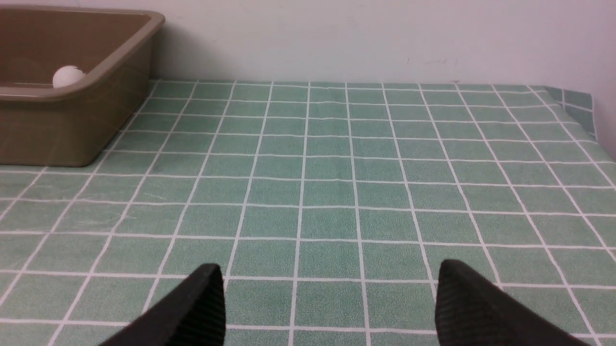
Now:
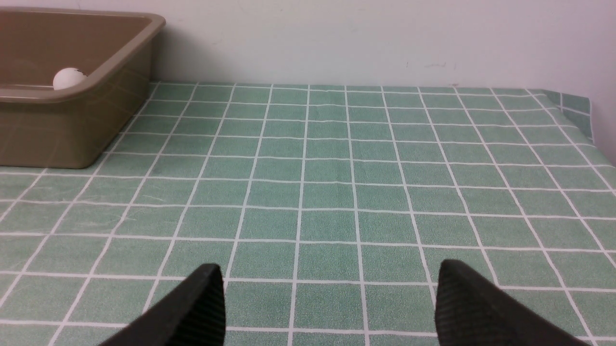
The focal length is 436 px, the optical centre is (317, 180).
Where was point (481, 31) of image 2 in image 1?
[483, 28]
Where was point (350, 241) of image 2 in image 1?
[351, 239]
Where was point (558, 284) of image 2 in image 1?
[560, 281]
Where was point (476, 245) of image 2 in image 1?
[478, 242]
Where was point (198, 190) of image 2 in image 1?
[198, 188]
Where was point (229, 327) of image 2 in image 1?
[229, 326]
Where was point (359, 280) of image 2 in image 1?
[360, 278]
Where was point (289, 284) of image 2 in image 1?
[290, 282]
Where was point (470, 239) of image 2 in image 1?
[471, 236]
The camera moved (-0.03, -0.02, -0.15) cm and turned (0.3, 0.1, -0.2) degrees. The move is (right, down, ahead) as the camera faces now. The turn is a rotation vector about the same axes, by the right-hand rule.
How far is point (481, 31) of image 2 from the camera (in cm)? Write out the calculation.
Same point in image 1: (483, 28)
Lens distortion: small
Without the rotation = (483, 28) rotated by (-0.3, -0.1, 0.2) degrees = (482, 31)
Parallax in x = 482 - 481 = 1 px, too small to triangulate
Depth: about 53.6 cm
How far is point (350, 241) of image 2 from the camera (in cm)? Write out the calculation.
Same point in image 1: (351, 239)
Lens distortion: small
Without the rotation = (351, 239) rotated by (-0.3, -0.1, 0.2) degrees = (350, 241)
Parallax in x = 350 - 350 = 0 px, too small to triangulate
Depth: about 34.2 cm
